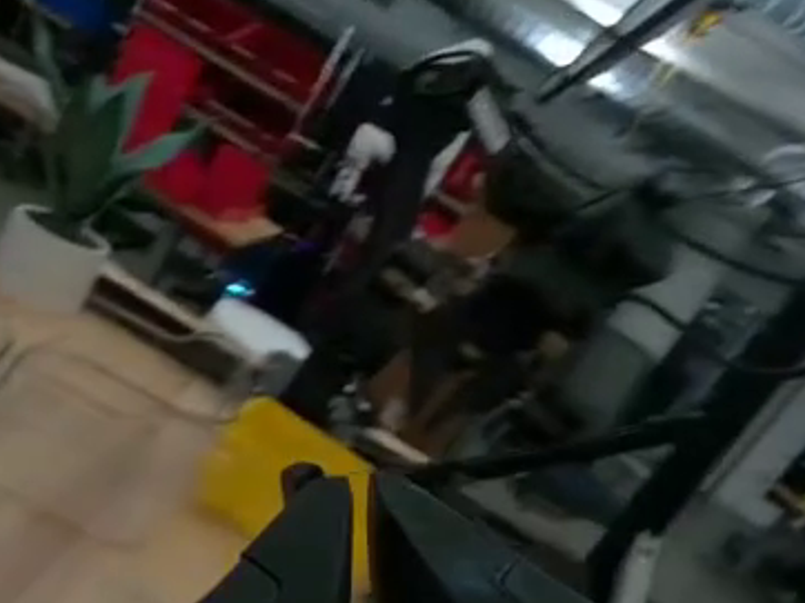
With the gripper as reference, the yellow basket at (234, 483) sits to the left.
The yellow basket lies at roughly 533 millimeters from the camera.
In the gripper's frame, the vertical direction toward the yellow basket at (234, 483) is down.
